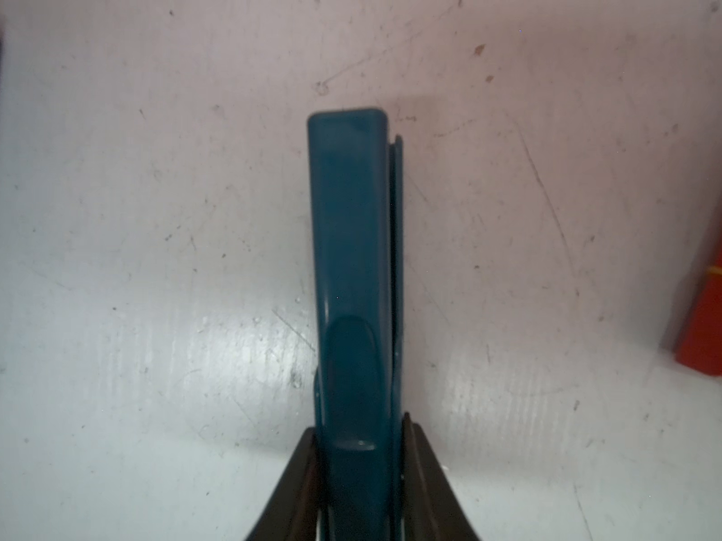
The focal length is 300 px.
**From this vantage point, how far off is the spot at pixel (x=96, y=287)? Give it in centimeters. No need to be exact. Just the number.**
12

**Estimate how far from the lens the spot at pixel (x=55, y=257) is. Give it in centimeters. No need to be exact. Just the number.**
12

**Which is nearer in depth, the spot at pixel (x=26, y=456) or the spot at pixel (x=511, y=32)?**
spot at pixel (x=511, y=32)

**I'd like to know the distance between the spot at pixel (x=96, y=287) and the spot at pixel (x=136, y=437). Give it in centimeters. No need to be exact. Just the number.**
6

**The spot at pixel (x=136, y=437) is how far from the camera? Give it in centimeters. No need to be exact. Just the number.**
13

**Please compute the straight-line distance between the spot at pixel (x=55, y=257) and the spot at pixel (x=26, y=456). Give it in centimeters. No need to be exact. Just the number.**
8

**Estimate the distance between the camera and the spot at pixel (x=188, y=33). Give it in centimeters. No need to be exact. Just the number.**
11

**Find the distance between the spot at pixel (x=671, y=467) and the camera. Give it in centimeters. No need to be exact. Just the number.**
11

